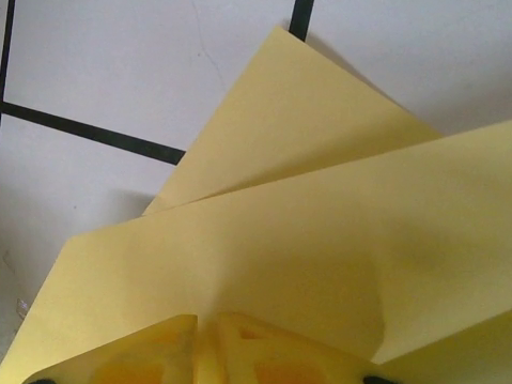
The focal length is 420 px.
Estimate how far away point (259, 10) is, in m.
0.089
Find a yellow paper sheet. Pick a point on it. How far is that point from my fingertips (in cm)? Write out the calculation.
Where the fingertips would meet: pixel (206, 335), depth ≈ 9.3 cm
Yellow paper sheet: pixel (296, 116), depth ≈ 8.5 cm
Forward = object depth - fingertip depth = 8.5 - 9.3 = -0.8 cm
Right of the fingertips ≈ 1.8 cm
Down from the fingertips ≈ -4.7 cm
Total distance = √(forward² + right² + down²) = √((-0.8)² + 1.8² + (-4.7)²) = 5.1 cm
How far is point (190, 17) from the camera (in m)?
0.098
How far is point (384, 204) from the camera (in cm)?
7.2
